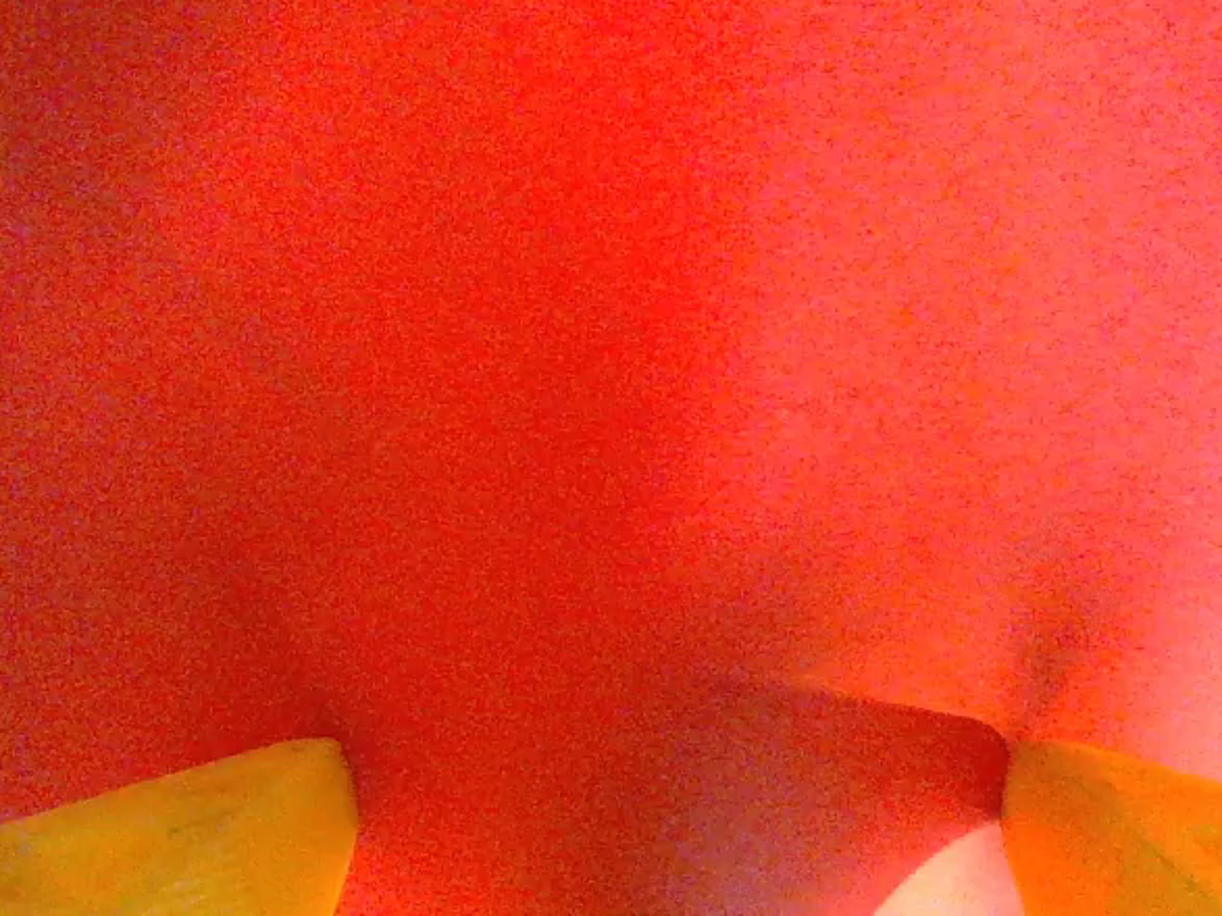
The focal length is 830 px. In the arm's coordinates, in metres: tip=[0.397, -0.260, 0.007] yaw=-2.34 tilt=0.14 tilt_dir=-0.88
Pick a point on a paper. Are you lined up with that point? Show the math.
Paper: pixel (625, 288)
Where the gripper would land: (674, 779)
Error right in the picture ≈ -0.005 m
Error up in the picture ≈ 0.055 m
Picture right, in the arm's axes = (cos(yaw), sin(yaw)) = (cos(-2.34), sin(-2.34)) = (-0.696, -0.718)
Picture up, in the arm's axes = (-sin(yaw), cos(yaw)) = (0.718, -0.696)
Move = error right × picture right + error up × picture up = -0.005 × (-0.696, -0.718) + 0.055 × (0.718, -0.696) = (0.043, -0.035) m
Target = tip + move = (0.397, -0.260) + (0.043, -0.035) = (0.440, -0.295) m
Length of the move = √(0.043² + (-0.035)²) = 0.055 m
Lined up (within 0.02 m)? 0.055 ≥ 0.02, so no
